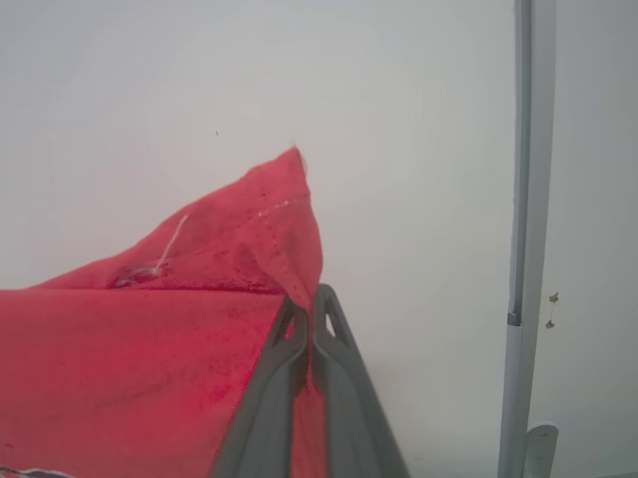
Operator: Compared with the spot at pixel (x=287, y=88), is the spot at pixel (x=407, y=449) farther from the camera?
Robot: yes
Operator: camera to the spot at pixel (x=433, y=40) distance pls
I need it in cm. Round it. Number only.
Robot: 30
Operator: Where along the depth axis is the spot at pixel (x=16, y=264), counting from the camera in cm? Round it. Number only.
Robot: 30
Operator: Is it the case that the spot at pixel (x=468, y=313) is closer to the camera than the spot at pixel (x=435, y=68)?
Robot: no
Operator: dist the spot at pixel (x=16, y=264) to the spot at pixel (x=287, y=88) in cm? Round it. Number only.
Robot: 31
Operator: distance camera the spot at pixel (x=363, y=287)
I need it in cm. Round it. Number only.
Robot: 33
